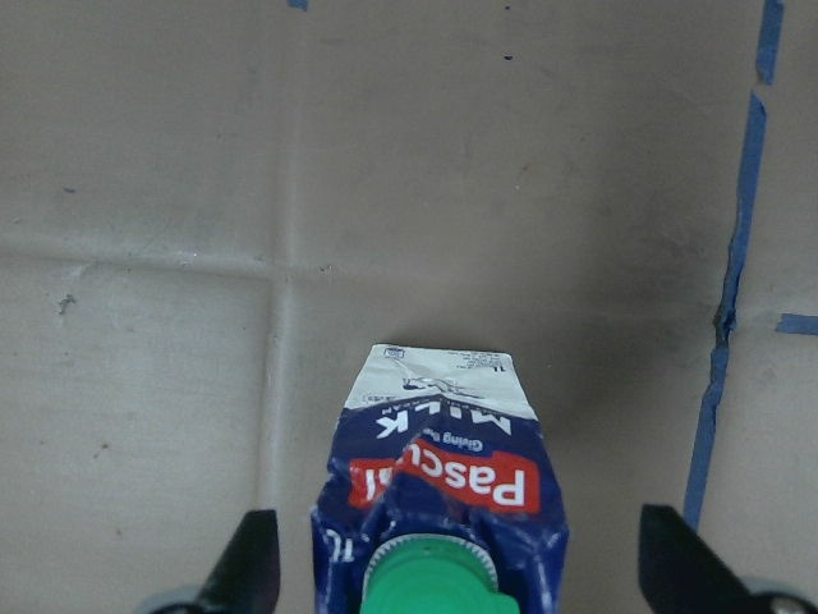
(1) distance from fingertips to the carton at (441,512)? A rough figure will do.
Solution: roughly 0.02 m
